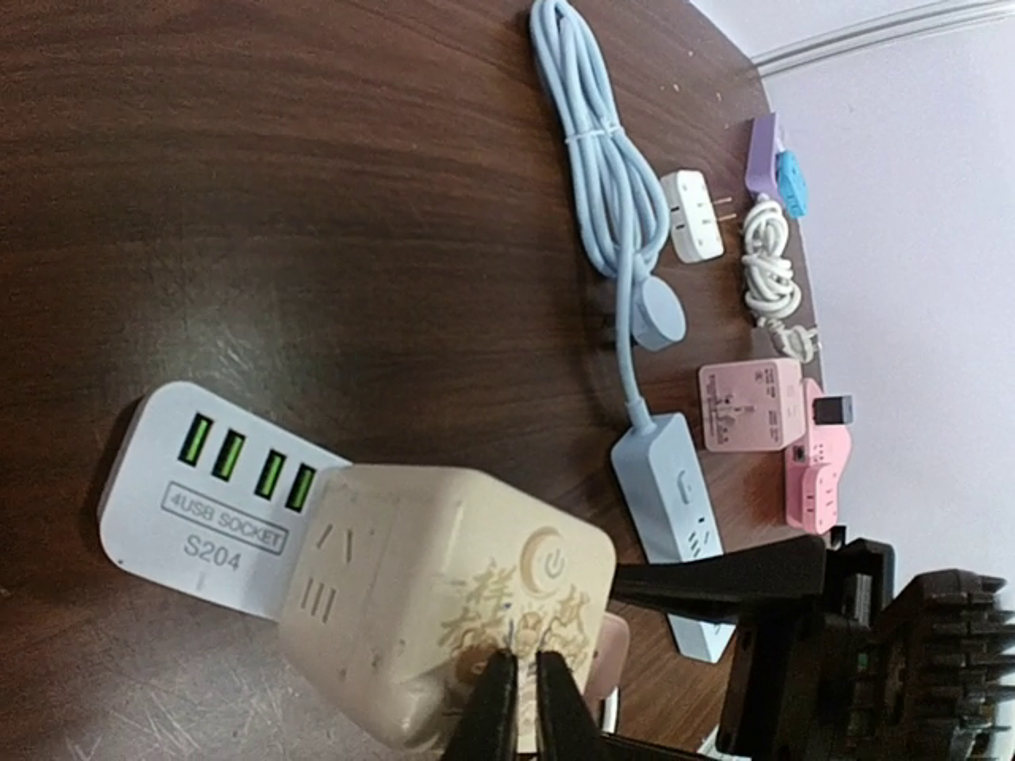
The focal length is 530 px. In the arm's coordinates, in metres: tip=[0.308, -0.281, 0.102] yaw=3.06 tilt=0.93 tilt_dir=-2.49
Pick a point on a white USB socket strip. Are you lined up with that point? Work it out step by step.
White USB socket strip: pixel (191, 490)
Where the gripper would land if lowered straight down: (320, 584)
Gap right in the image ≈ -0.048 m
Gap up in the image ≈ 0.032 m
Image right, in the arm's axes = (cos(yaw), sin(yaw)) = (cos(3.06), sin(3.06)) = (-0.997, 0.082)
Image up, in the arm's axes = (-sin(yaw), cos(yaw)) = (-0.082, -0.997)
Move = gap right * image right + gap up * image up = -0.048 * (-0.997, 0.082) + 0.032 * (-0.082, -0.997) = (0.045, -0.036) m
Target = tip + move = (0.308, -0.281) + (0.045, -0.036) = (0.353, -0.317) m
Length of the move = sqrt(0.045^2 + (-0.036)^2) = 0.058 m
Lined up (within 0.02 m)? 0.058 >= 0.02, so no
